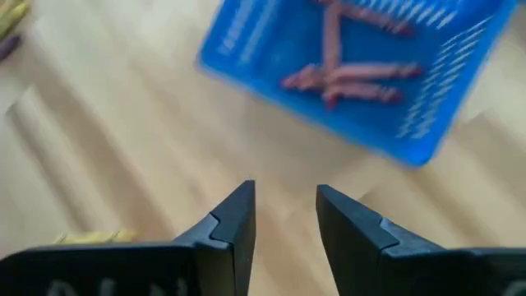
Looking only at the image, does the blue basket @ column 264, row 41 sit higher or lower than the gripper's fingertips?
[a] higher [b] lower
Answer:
[a]
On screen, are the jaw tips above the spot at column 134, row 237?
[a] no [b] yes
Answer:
[b]
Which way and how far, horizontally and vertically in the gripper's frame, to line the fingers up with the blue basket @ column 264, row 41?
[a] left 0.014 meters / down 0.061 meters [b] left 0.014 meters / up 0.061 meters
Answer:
[b]
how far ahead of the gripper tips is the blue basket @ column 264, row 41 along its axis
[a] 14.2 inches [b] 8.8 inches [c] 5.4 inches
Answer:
[c]
